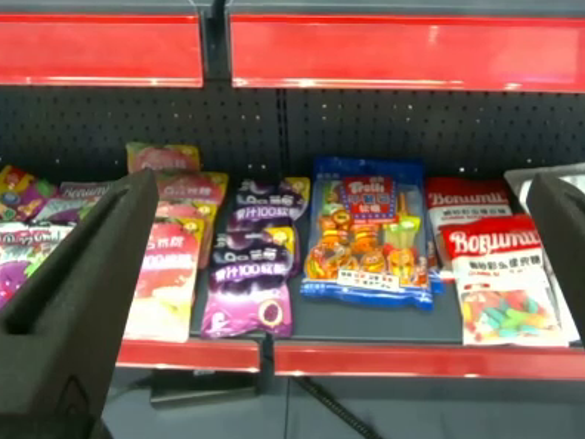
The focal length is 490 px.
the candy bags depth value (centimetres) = 64.1
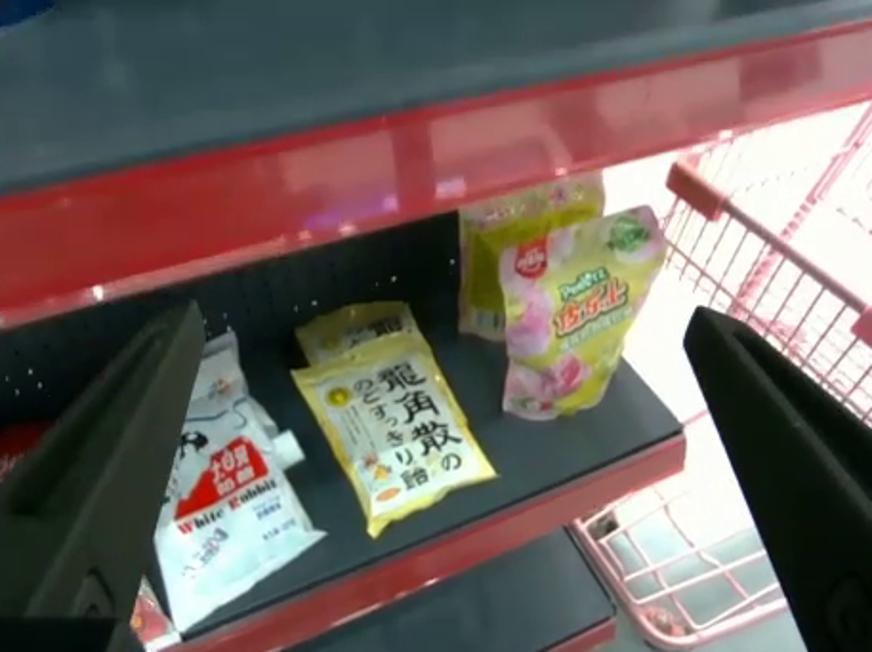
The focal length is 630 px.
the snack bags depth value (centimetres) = 59.4
